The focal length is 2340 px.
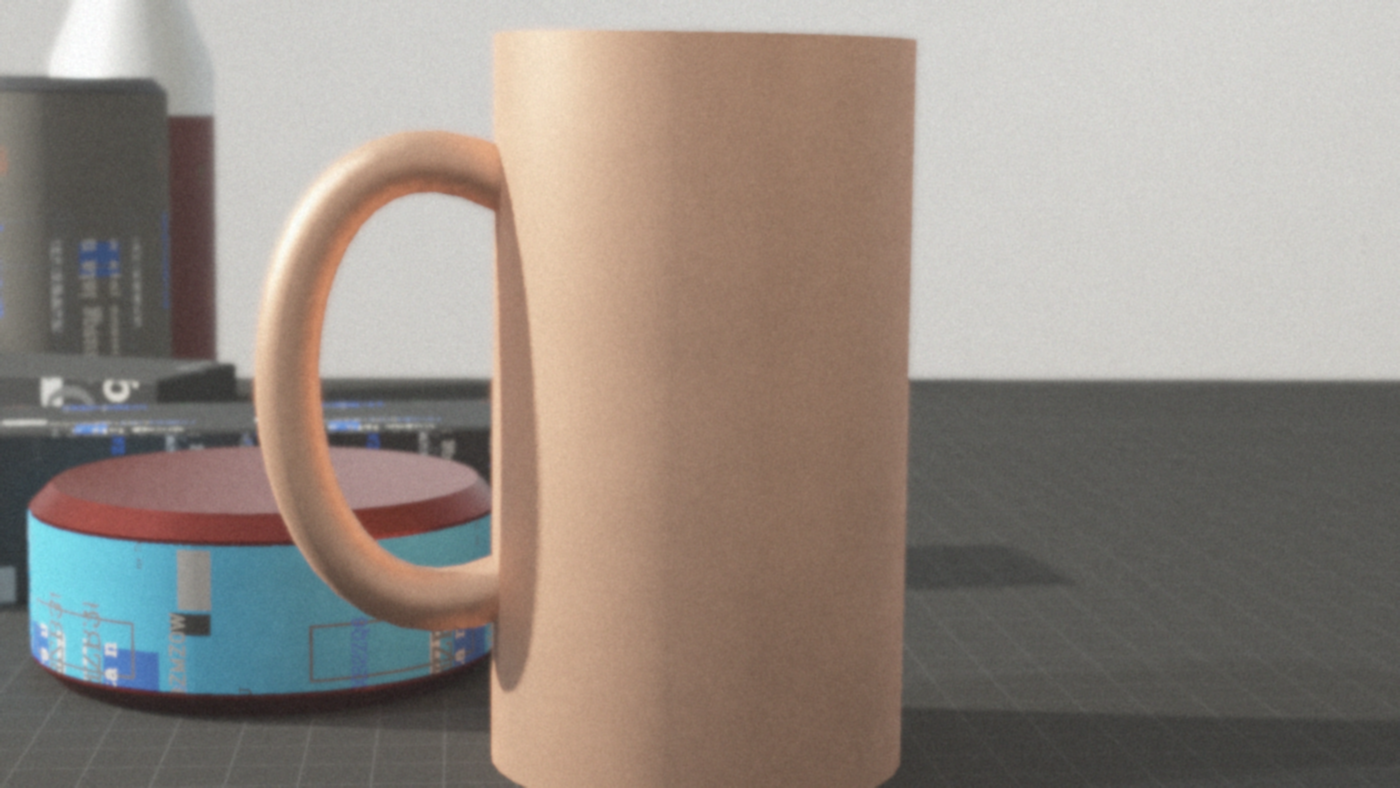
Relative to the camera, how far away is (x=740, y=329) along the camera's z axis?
338 millimetres

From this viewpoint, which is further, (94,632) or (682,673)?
(94,632)

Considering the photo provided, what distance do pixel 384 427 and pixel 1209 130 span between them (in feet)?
7.55

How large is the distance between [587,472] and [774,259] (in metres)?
0.04

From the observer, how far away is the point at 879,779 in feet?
1.19

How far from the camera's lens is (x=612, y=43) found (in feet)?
1.10

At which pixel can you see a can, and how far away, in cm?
(233, 587), 39.1 cm

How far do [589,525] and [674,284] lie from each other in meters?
0.04

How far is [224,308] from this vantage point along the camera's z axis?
3.22 metres

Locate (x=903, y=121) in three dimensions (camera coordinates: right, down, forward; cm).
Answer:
(3.1, -4.1, 35.3)

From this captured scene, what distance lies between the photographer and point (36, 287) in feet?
2.21

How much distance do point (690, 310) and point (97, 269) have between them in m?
0.39

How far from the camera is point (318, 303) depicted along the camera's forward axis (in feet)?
1.16

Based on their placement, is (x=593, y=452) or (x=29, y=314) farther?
(x=29, y=314)

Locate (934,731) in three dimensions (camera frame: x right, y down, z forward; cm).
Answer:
(4.0, 5.7, 39.5)

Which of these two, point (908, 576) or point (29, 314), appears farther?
point (29, 314)

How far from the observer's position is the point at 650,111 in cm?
33.5

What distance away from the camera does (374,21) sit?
3.08 meters
